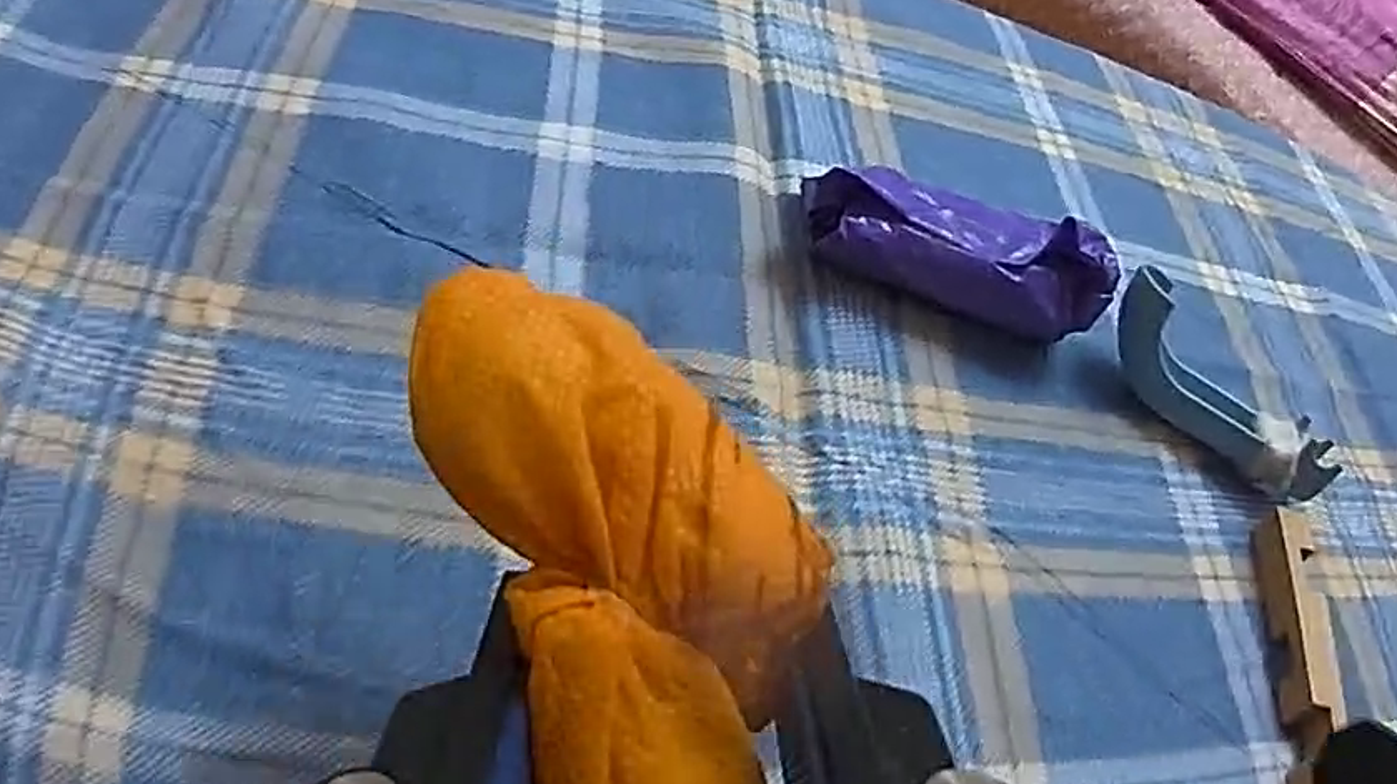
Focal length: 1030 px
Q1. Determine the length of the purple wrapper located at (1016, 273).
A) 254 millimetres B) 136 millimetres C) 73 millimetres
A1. C

